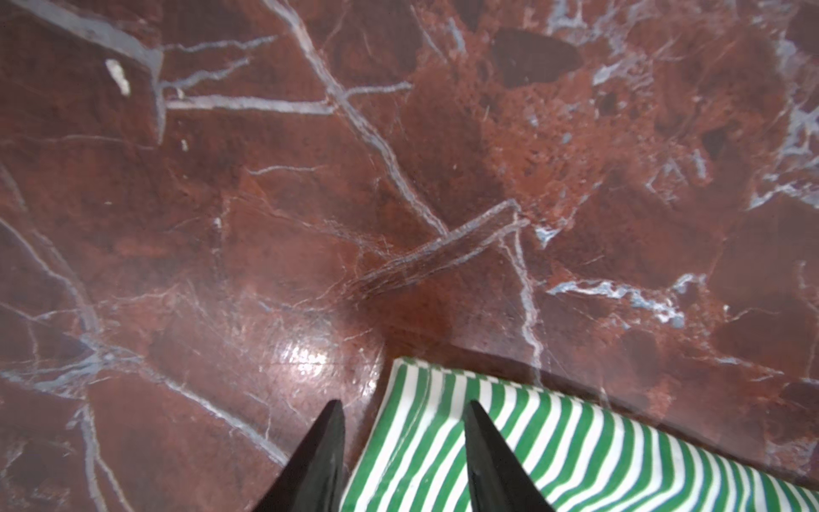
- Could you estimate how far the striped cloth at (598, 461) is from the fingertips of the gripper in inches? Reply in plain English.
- The gap between the jaw tips and the striped cloth is about 3.1 inches.
